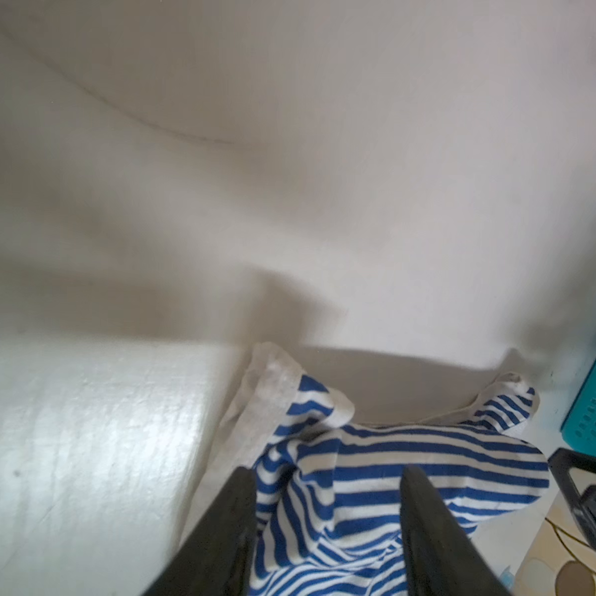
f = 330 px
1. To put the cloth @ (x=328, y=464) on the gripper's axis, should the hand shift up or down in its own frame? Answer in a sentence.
For pointing at the cloth @ (x=328, y=464), the required vertical shift in the gripper frame is down.
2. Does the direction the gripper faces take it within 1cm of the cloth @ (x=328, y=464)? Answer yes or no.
No
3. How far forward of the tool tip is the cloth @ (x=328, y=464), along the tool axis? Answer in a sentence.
Counting only the direction the gripper points, the cloth @ (x=328, y=464) is ahead of the jaw tips by 2cm.
